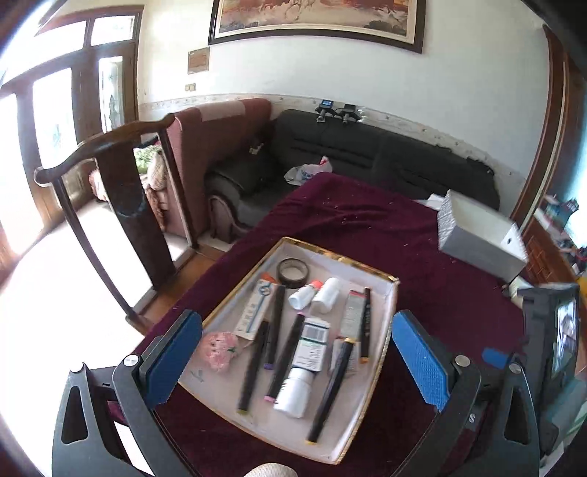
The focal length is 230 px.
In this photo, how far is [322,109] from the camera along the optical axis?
143.2 centimetres

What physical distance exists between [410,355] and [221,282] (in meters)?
0.339

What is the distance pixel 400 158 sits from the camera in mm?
1307

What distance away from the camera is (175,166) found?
616 millimetres

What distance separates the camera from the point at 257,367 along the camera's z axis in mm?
268

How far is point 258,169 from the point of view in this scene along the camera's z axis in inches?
55.23

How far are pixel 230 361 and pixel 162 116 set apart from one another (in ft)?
9.882

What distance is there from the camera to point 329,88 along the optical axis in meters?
1.390

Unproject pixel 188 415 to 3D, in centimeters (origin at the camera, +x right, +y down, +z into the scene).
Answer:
(-13.2, 20.8, 20.0)

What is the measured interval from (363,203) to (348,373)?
0.506m

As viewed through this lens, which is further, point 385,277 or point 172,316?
point 385,277

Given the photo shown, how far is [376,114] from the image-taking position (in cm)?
138.2

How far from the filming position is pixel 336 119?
56.00 inches

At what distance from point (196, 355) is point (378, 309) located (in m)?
0.301

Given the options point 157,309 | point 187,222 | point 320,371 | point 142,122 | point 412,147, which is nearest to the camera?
point 320,371

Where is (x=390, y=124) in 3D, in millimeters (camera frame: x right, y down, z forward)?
(723, -926, 1384)

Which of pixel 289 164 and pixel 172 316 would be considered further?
pixel 289 164

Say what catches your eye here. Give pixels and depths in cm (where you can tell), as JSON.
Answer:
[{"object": "tray", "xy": [385, 329], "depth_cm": 30.8}, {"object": "grey box", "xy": [477, 235]}, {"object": "dark red cloth", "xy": [367, 228], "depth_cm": 54.7}]
